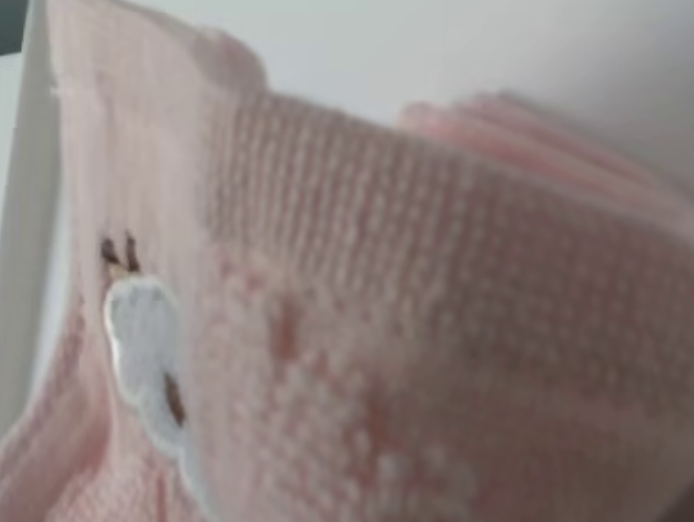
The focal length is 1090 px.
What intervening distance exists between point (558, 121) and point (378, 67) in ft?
0.146

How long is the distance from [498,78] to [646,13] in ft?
0.089

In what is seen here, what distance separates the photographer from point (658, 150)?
0.511 ft

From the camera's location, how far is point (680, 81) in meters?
0.154

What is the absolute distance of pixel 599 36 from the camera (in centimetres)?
16.5

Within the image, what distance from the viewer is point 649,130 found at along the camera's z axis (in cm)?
15.7

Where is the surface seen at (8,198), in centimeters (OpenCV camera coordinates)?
(-9.1, -1.7, 29.6)

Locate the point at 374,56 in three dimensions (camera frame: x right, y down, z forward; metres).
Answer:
(0.005, -0.037, 0.203)

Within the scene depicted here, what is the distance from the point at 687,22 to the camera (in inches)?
6.06

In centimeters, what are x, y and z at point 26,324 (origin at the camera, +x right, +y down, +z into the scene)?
(-8.9, 1.8, 30.1)

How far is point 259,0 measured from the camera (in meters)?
0.234

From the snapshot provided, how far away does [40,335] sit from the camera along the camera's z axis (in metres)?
0.299

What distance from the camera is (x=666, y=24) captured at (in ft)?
0.514

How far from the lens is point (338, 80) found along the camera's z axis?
0.211 meters
